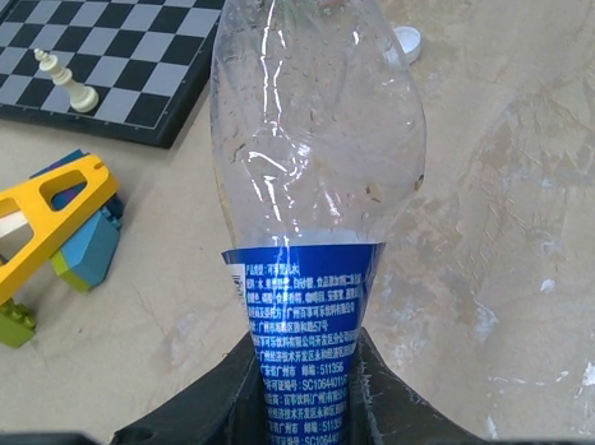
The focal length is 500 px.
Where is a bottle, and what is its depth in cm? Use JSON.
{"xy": [321, 129], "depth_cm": 10.4}
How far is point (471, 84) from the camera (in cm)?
39.7
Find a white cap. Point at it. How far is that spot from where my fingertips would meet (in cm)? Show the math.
Where the fingertips would meet: pixel (311, 336), depth ≈ 14.8 cm
White cap: pixel (414, 46), depth ≈ 40.9 cm
Forward = object depth − fingertip depth = 40.9 − 14.8 = 26.1 cm
Right of the fingertips ≈ 7.0 cm
Down from the fingertips ≈ -19.6 cm
Total distance = √(forward² + right² + down²) = √(26.1² + 7.0² + (-19.6)²) = 33.4 cm
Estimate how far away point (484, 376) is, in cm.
30.3
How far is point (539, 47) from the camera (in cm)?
39.7
